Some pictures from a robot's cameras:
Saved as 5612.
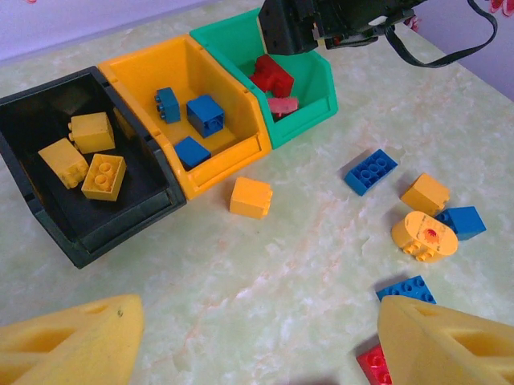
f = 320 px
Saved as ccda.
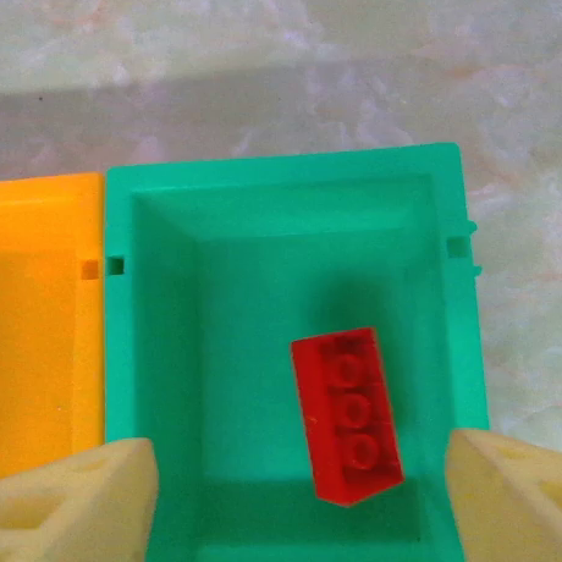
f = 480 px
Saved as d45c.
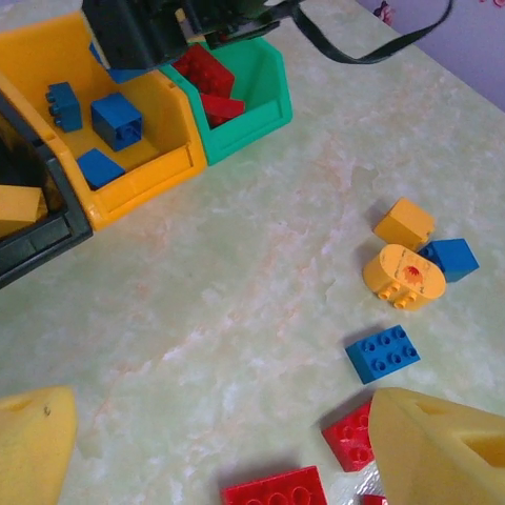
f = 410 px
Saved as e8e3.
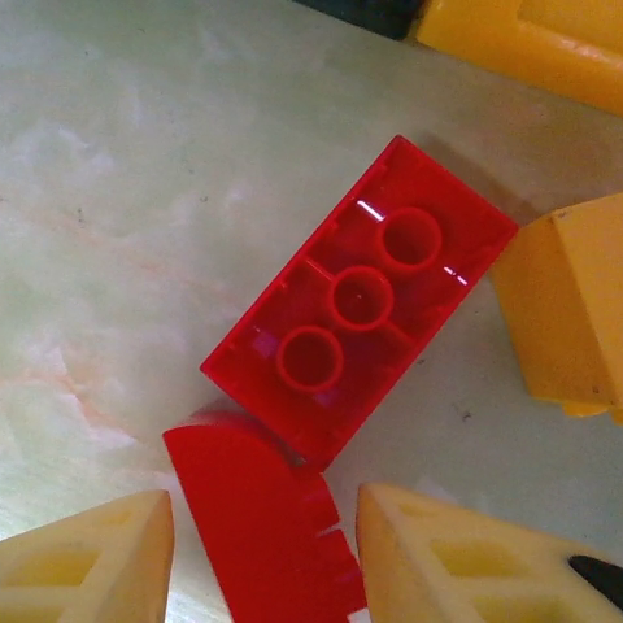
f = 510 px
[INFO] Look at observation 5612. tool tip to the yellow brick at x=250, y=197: 25.2 centimetres
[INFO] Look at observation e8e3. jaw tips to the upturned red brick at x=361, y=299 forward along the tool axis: 2.8 centimetres
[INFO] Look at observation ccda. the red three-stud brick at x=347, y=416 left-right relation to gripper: right
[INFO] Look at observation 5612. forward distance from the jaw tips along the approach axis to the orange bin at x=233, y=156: 26.3 centimetres
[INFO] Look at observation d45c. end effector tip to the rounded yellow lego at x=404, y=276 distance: 30.7 centimetres
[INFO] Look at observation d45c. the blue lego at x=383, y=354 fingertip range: 27.4 centimetres
